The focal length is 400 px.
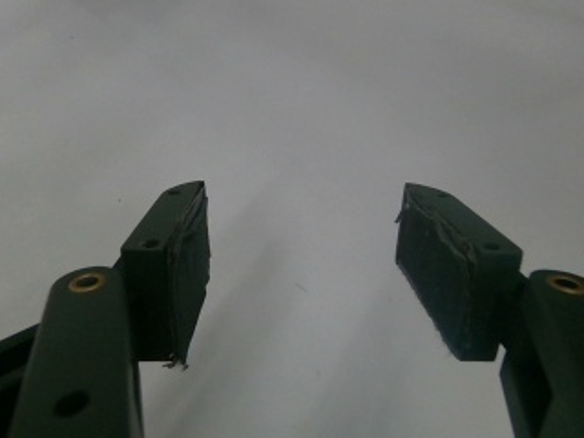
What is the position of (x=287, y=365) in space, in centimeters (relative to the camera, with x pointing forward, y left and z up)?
(14.6, 0.2, -5.4)

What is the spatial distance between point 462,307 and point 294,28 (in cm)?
20.6

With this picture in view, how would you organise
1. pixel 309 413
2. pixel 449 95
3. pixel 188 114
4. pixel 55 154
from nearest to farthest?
pixel 309 413
pixel 55 154
pixel 188 114
pixel 449 95

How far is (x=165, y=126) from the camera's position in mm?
182

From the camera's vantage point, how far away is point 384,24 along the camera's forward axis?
258mm

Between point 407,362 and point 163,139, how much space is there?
0.464ft

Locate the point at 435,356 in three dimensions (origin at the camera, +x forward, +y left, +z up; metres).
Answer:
(0.161, -0.058, -0.056)

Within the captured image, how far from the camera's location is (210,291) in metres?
0.152

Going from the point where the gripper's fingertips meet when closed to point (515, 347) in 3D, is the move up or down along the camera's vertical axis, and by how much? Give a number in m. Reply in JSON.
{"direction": "down", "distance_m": 0.028}

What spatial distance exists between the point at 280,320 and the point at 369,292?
0.041 m

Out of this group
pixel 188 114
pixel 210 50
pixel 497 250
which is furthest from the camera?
pixel 210 50

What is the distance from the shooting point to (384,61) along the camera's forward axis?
24.1cm

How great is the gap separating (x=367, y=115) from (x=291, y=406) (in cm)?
14.9

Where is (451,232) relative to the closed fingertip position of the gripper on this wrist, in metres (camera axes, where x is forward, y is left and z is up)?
(-0.021, -0.033, -0.008)

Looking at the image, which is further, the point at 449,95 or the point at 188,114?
the point at 449,95

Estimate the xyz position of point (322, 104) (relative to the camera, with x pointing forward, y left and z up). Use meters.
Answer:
(0.212, -0.016, 0.061)

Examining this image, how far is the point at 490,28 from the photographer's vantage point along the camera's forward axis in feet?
0.933

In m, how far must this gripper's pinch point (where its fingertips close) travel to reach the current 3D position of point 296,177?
0.080

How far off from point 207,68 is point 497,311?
18.0 cm

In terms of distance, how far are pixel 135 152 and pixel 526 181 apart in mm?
204

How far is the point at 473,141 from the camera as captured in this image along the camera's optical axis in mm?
226

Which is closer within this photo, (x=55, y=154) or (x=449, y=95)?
(x=55, y=154)

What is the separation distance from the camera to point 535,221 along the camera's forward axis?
0.683ft

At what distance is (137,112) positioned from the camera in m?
0.183

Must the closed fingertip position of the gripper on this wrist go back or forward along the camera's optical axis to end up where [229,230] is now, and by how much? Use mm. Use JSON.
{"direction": "forward", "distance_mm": 58}

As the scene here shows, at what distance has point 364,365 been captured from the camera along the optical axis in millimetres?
153

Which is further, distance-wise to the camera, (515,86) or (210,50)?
(515,86)
